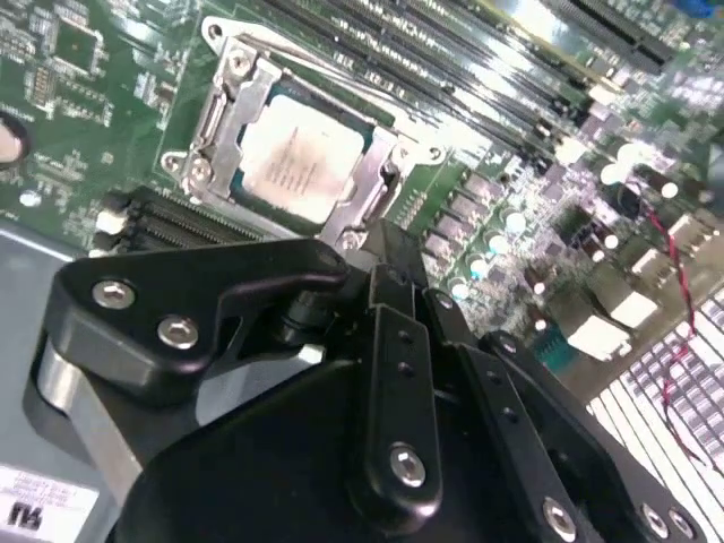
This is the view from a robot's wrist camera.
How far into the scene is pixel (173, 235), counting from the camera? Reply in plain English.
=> About 20.6 centimeters from the camera.
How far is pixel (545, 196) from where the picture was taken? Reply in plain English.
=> That's 19.5 centimeters.
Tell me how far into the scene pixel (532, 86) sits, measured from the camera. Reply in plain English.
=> 17.0 centimeters.
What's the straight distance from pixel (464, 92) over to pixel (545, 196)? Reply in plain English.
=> Somewhere around 5.9 centimeters.
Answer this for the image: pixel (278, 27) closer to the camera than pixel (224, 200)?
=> Yes.
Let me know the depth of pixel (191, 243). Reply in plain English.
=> Its depth is about 20.8 centimeters.
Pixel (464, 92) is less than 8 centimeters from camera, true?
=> No.
